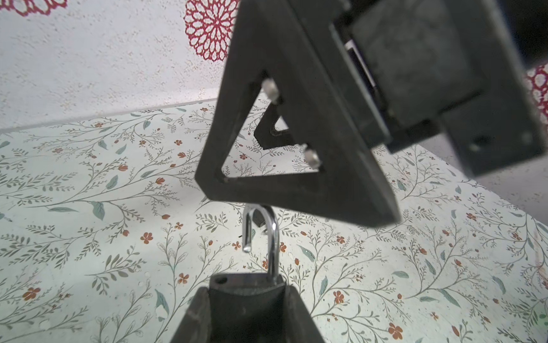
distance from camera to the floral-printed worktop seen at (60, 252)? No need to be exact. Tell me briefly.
24 centimetres, roughly.
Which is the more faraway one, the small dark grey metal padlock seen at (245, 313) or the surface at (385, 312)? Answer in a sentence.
The surface at (385, 312) is further.
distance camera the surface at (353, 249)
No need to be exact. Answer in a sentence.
The surface at (353, 249) sits about 36 centimetres away.
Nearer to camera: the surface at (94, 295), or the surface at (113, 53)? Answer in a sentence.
That's the surface at (94, 295).
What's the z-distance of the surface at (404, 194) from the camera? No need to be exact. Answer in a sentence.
It's 49 centimetres away.
